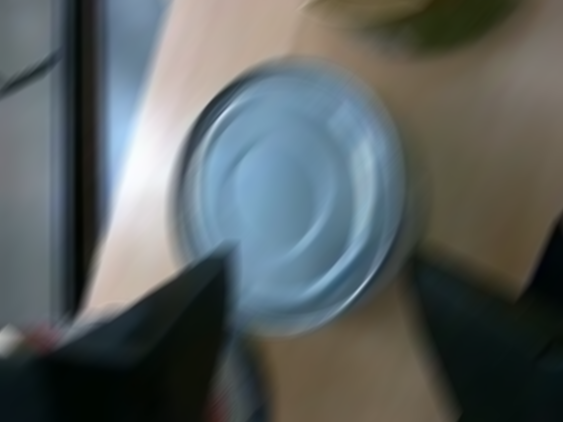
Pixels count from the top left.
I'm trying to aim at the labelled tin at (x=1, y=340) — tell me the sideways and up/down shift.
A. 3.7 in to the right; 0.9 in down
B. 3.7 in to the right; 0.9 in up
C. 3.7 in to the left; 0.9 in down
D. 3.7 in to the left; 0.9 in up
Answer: C
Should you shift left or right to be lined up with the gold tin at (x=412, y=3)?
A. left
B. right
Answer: B
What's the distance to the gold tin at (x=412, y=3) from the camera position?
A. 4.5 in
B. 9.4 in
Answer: A
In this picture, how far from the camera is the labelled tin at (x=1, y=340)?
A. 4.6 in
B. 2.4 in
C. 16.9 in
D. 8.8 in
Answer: A
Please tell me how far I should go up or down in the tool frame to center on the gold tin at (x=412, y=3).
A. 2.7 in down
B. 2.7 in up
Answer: B
